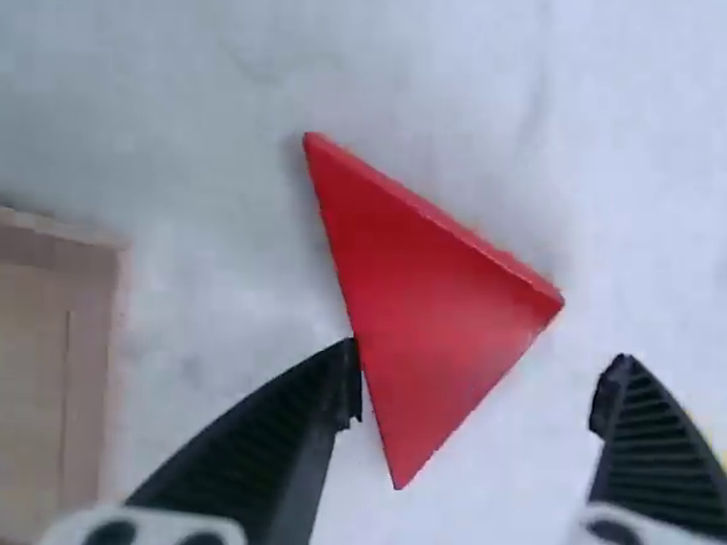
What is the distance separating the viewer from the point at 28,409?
153 millimetres

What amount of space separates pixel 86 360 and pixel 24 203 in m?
0.04

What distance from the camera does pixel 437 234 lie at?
118mm

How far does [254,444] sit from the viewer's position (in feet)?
0.31

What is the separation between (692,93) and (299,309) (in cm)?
10.0

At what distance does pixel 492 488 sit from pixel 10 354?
0.13 metres

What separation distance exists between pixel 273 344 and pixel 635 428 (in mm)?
87

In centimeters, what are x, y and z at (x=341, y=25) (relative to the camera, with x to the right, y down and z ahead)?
(-0.4, -5.0, 11.4)

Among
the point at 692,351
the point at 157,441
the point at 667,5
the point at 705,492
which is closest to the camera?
the point at 705,492

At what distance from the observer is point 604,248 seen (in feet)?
0.42

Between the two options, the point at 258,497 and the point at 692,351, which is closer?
the point at 258,497

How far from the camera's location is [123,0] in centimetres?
11.5

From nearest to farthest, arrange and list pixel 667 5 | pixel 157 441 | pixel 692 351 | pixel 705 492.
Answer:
1. pixel 705 492
2. pixel 667 5
3. pixel 692 351
4. pixel 157 441

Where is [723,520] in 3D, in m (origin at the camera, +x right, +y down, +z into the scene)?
(0.050, 0.034, 0.076)

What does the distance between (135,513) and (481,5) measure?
107mm

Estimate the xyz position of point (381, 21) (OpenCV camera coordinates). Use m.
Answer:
(0.004, -0.051, 0.114)

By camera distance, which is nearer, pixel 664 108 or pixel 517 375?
pixel 664 108

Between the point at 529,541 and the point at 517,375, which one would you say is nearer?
the point at 517,375

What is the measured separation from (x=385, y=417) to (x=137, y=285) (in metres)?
0.07

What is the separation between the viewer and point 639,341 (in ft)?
0.45

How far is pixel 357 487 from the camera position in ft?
0.54

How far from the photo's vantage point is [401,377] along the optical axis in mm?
132

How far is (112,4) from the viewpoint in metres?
0.12
